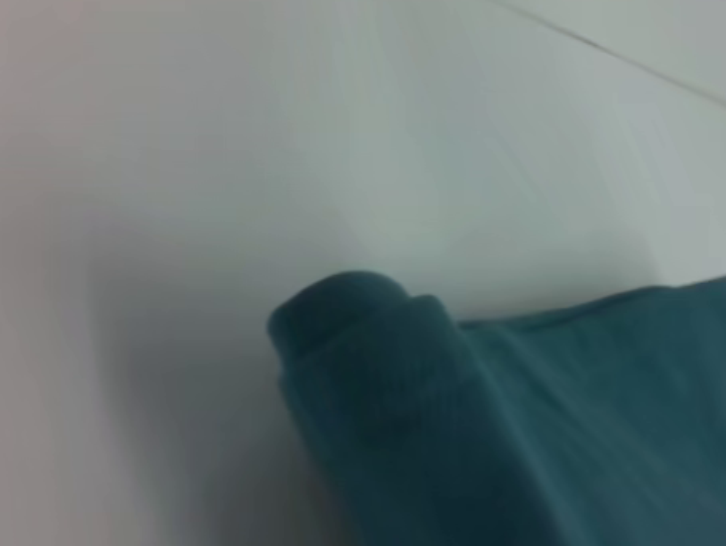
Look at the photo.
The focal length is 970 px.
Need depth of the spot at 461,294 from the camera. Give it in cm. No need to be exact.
32
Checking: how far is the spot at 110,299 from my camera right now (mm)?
228
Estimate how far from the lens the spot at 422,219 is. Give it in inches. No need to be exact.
13
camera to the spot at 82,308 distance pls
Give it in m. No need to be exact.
0.22
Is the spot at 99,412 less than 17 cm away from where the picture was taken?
No
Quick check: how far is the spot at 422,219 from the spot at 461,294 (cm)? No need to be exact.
3
